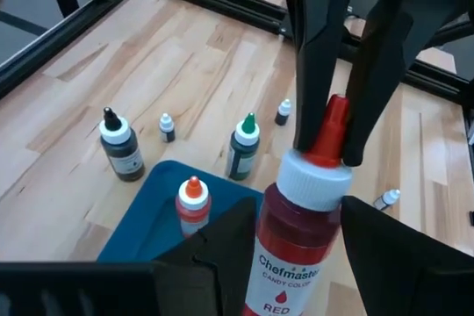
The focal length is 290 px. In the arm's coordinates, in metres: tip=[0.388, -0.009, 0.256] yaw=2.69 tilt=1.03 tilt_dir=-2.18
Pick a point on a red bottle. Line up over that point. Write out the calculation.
Red bottle: at (294, 241)
Where the gripper would land: (301, 210)
Offset right in the image ≈ -0.003 m
Offset up in the image ≈ -0.012 m
Image right, in the arm's axes = (cos(yaw), sin(yaw)) = (cos(2.69), sin(2.69)) = (-0.900, 0.436)
Image up, in the arm's axes = (-sin(yaw), cos(yaw)) = (-0.436, -0.900)
Move = offset right × image right + offset up × image up = -0.003 × (-0.900, 0.436) + (-0.012) × (-0.436, -0.900) = (0.008, 0.009) m
Target = tip + move = (0.388, -0.009) + (0.008, 0.009) = (0.396, 0.000) m
Length of the move = √(0.008² + 0.009²) = 0.012 m
Already lined up (within 0.02 m)? 0.012 < 0.02, so yes
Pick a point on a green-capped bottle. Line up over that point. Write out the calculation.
Green-capped bottle: at (242, 147)
Where the gripper would land: (301, 210)
Offset right in the image ≈ -0.009 m
Offset up in the image ≈ 0.166 m
Image right, in the arm's axes = (cos(yaw), sin(yaw)) = (cos(2.69), sin(2.69)) = (-0.900, 0.436)
Image up, in the arm's axes = (-sin(yaw), cos(yaw)) = (-0.436, -0.900)
Move = offset right × image right + offset up × image up = -0.009 × (-0.900, 0.436) + 0.166 × (-0.436, -0.900) = (-0.064, -0.153) m
Target = tip + move = (0.388, -0.009) + (-0.064, -0.153) = (0.324, -0.162) m
Length of the move = √((-0.064)² + (-0.153)²) = 0.166 m
Already lined up (within 0.02 m)? 0.166 ≥ 0.02, so no
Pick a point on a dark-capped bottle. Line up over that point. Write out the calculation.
Dark-capped bottle: at (122, 147)
Where the gripper would land: (301, 210)
Offset right in the image ≈ -0.136 m
Offset up in the image ≈ 0.144 m
Image right, in the arm's axes = (cos(yaw), sin(yaw)) = (cos(2.69), sin(2.69)) = (-0.900, 0.436)
Image up, in the arm's axes = (-sin(yaw), cos(yaw)) = (-0.436, -0.900)
Move = offset right × image right + offset up × image up = -0.136 × (-0.900, 0.436) + 0.144 × (-0.436, -0.900) = (0.060, -0.189) m
Target = tip + move = (0.388, -0.009) + (0.060, -0.189) = (0.448, -0.198) m
Length of the move = √(0.060² + (-0.189)²) = 0.198 m
Already lined up (within 0.02 m)? 0.198 ≥ 0.02, so no
